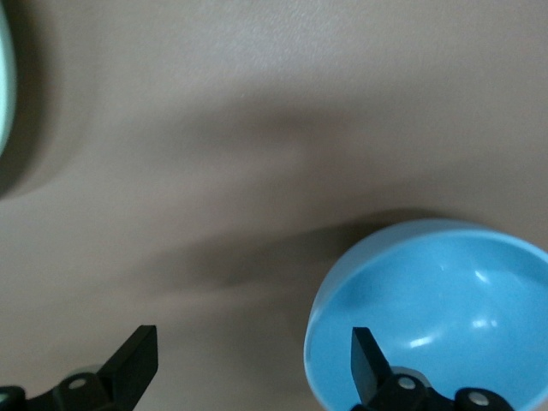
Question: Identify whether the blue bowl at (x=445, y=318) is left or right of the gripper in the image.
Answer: right

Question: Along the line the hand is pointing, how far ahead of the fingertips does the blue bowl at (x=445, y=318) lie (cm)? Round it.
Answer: 4 cm

